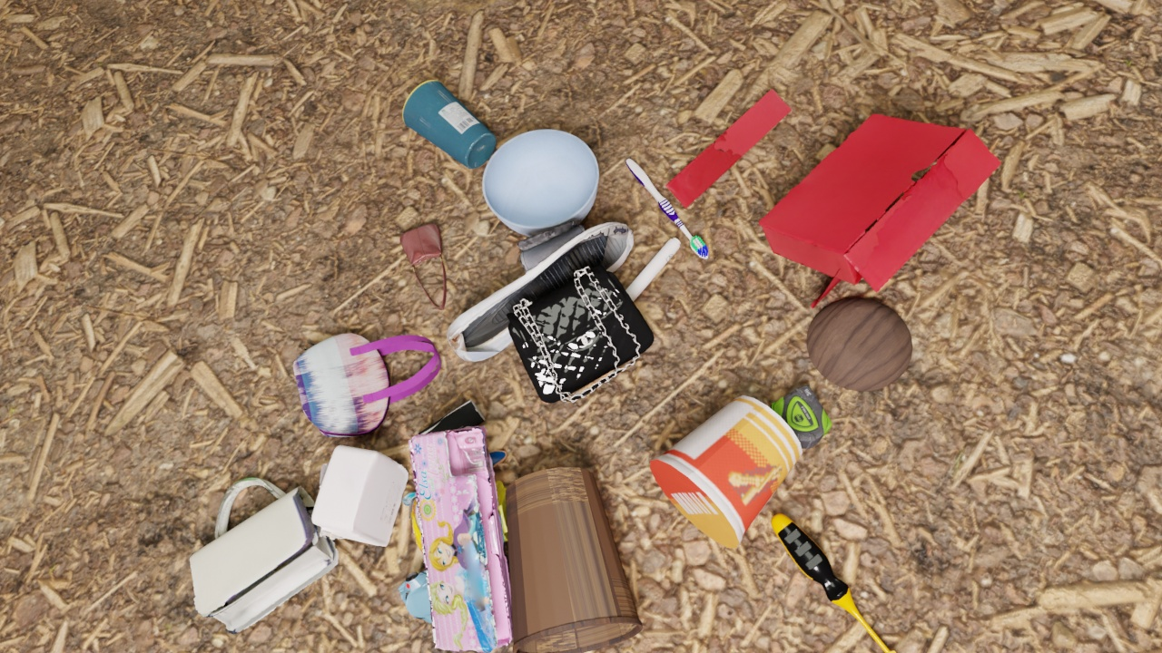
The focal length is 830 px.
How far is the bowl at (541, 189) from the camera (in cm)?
108.8
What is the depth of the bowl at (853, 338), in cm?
96.6
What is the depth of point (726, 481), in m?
0.833
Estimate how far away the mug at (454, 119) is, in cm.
115.7
